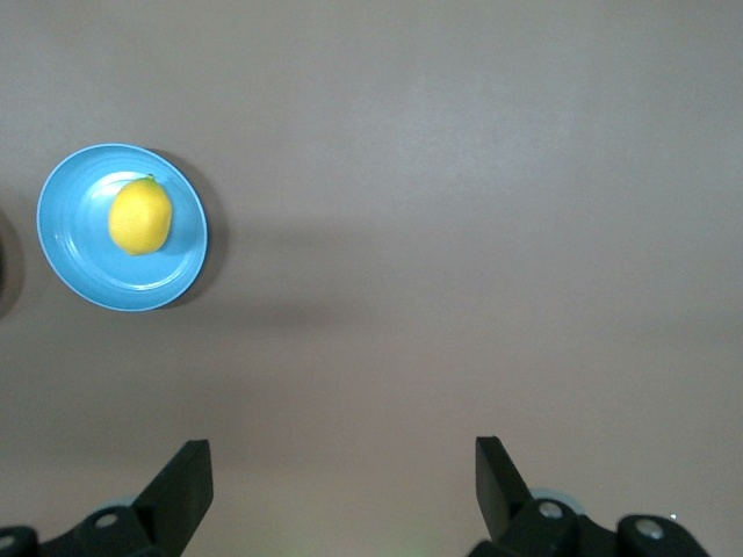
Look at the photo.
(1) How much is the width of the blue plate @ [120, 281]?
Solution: 19.5 centimetres
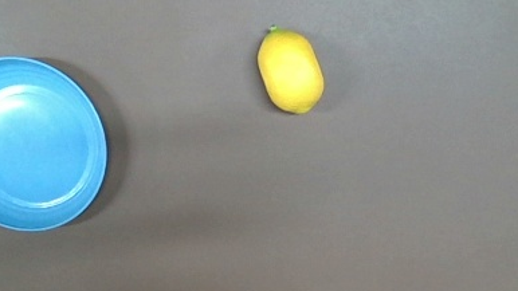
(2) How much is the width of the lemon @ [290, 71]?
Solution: 5.5 centimetres
